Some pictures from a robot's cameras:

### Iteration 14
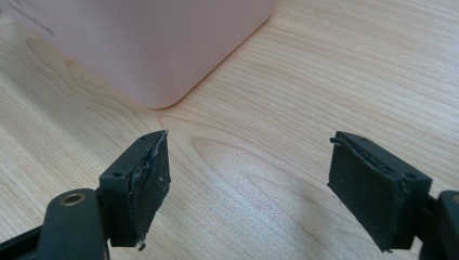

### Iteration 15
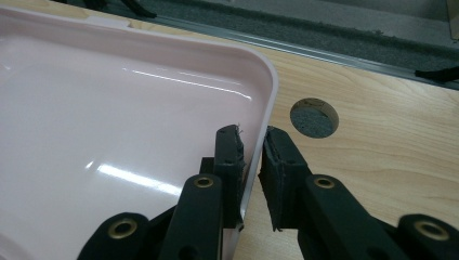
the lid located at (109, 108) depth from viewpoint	185 mm.
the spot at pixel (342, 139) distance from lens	230 mm.
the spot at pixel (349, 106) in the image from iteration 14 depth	148 mm.
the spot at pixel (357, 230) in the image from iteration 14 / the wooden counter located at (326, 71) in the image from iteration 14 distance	105 mm.
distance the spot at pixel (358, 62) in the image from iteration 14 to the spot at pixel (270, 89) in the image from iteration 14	70 mm.
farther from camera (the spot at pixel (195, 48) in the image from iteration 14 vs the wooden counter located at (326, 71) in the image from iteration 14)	The wooden counter located at (326, 71) in the image from iteration 14.
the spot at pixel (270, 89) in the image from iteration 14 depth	159 mm.
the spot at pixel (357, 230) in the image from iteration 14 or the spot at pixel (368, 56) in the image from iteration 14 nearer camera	The spot at pixel (357, 230) in the image from iteration 14.
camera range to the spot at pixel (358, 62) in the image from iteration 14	168 mm.
